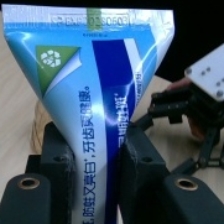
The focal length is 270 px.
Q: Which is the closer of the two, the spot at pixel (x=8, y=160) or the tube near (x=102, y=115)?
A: the tube near (x=102, y=115)
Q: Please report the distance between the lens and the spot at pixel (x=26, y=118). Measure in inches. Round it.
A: Its depth is about 14 in.
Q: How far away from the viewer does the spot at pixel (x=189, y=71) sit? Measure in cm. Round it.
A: Its depth is about 32 cm.
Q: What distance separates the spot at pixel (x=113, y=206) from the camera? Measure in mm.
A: Approximately 90 mm.
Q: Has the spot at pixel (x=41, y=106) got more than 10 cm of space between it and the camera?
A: yes
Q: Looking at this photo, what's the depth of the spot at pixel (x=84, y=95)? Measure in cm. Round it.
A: Its depth is about 8 cm.
